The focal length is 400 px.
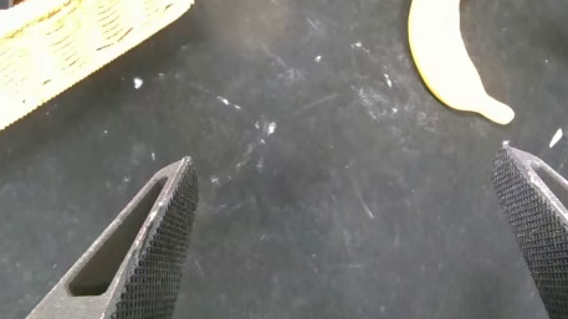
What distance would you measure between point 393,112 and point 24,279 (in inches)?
9.93

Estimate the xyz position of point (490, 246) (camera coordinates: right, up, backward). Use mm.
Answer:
(145, -61, -269)

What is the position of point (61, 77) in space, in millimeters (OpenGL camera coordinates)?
(-133, 49, -253)

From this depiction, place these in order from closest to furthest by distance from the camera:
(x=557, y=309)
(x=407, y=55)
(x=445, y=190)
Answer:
(x=557, y=309)
(x=445, y=190)
(x=407, y=55)

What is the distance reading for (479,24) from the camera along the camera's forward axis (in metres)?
0.343

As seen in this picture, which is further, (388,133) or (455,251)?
(388,133)

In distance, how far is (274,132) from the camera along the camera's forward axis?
27.3 centimetres

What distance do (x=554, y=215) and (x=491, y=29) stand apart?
31.0 cm

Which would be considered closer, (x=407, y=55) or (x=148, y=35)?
(x=148, y=35)

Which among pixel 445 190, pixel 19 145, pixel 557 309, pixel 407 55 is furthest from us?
pixel 407 55

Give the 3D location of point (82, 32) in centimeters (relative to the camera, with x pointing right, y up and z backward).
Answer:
(-11.5, 7.2, -24.1)

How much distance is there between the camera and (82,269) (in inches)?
3.25

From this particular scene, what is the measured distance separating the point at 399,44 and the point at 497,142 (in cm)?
10.9

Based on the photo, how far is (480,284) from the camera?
257 mm

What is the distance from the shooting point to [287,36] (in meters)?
0.303

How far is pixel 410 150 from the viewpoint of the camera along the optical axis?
286 millimetres

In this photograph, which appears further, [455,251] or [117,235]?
[455,251]

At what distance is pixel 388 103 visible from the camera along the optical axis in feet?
0.975

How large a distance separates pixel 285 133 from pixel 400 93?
98 millimetres

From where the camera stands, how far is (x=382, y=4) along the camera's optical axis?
33.1cm

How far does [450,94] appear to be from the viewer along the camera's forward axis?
0.294 meters

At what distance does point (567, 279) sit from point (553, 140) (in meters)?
0.281

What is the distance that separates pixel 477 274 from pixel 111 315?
25.2 cm
